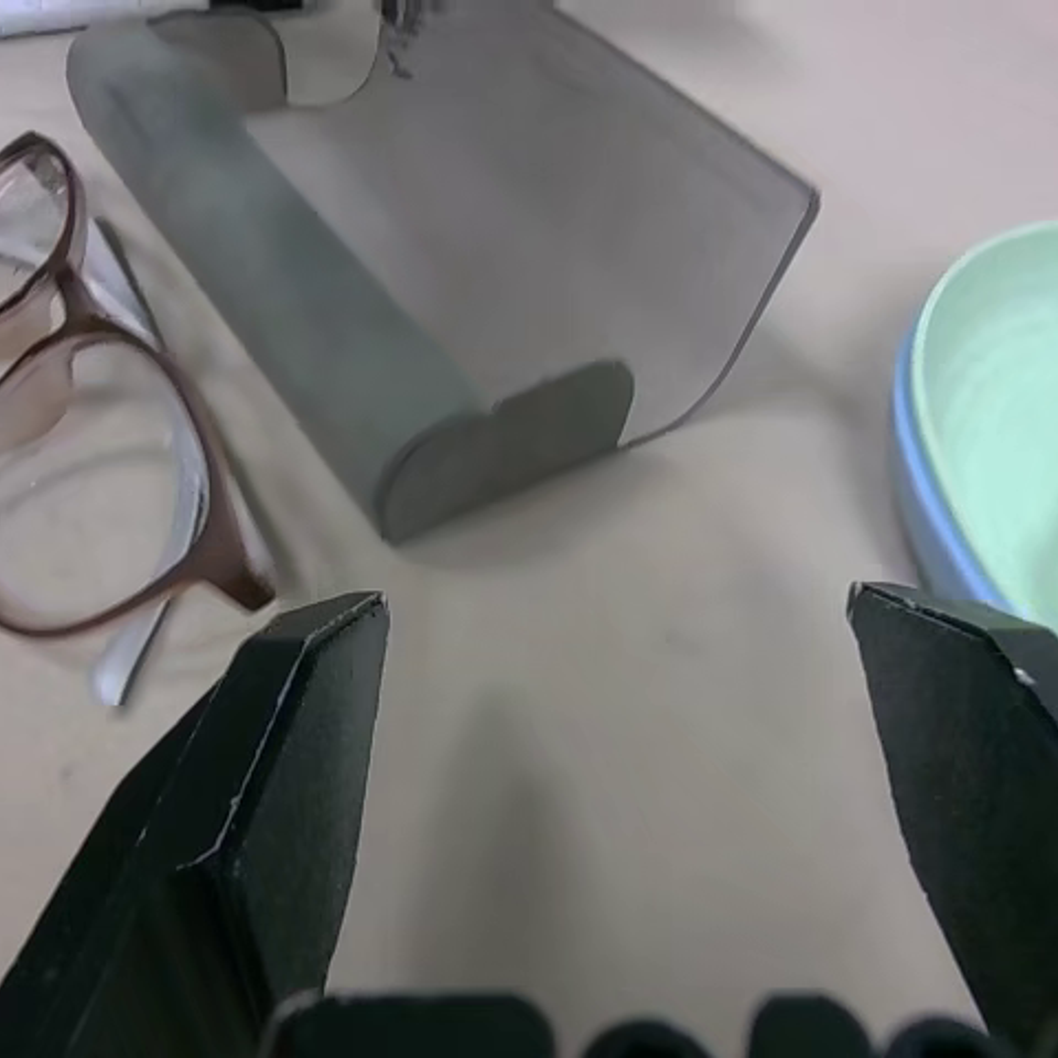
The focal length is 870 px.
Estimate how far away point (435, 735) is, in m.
0.138
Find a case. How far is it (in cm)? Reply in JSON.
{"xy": [461, 267], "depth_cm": 21.0}
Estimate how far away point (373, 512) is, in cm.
15.5
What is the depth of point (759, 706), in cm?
15.2
